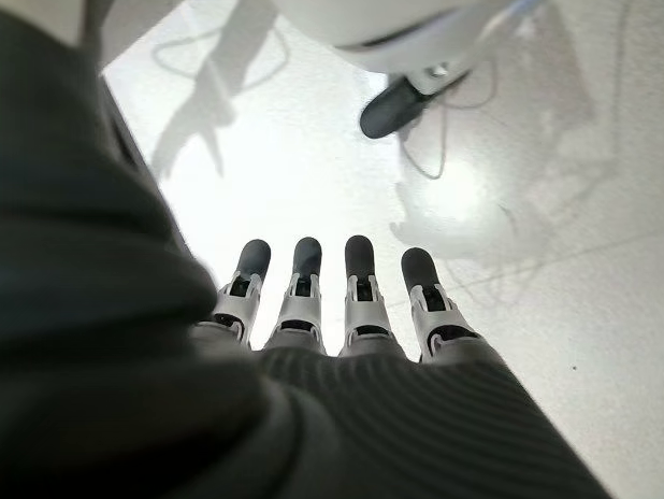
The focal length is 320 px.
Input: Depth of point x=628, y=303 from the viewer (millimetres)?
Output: Close to 538 mm.
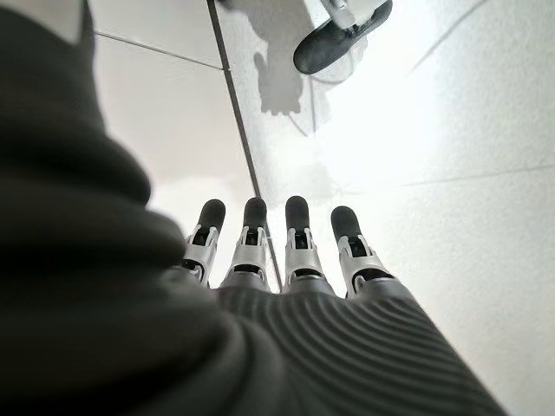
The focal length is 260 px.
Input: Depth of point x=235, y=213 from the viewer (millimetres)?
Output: Close to 469 mm.
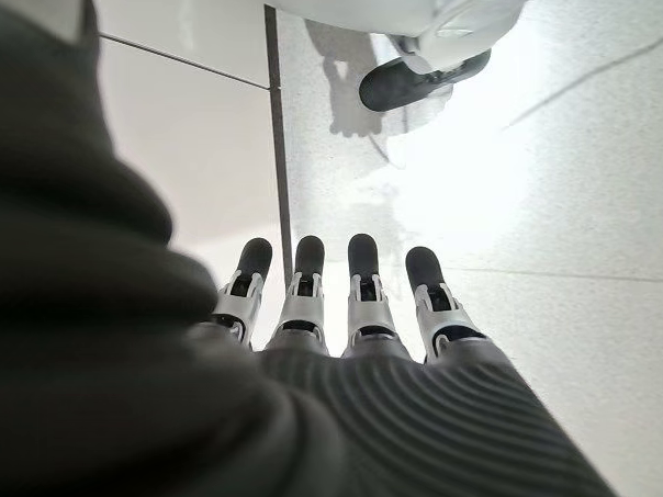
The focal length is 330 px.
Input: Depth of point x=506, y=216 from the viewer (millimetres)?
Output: Close to 557 mm.
